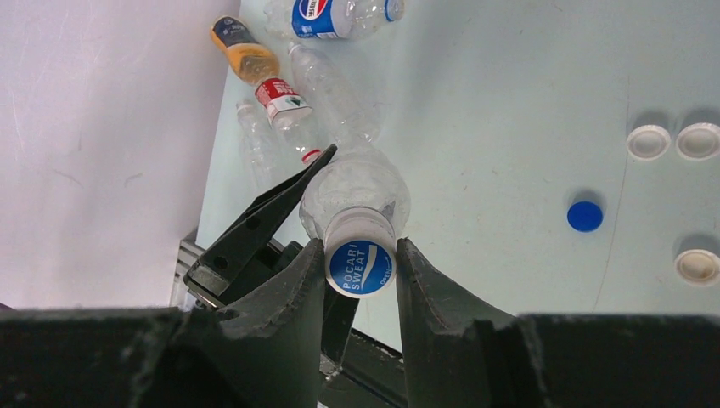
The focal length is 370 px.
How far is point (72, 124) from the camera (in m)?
0.57
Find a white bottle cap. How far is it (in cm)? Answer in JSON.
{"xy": [361, 242], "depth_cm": 13.8}
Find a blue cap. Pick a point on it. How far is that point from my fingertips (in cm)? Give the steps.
Where the fingertips would meet: at (361, 248), depth ≈ 14.9 cm
Blue cap: at (583, 212), depth ≈ 35.0 cm
Ahead = object depth − fingertip depth = 35.0 − 14.9 = 20.1 cm
Right of the fingertips ≈ 21.3 cm
Down from the fingertips ≈ -1.0 cm
Distance = √(ahead² + right² + down²) = √(20.1² + 21.3² + (-1.0)²) = 29.3 cm
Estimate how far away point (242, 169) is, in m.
0.66
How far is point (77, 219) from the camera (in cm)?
61.1
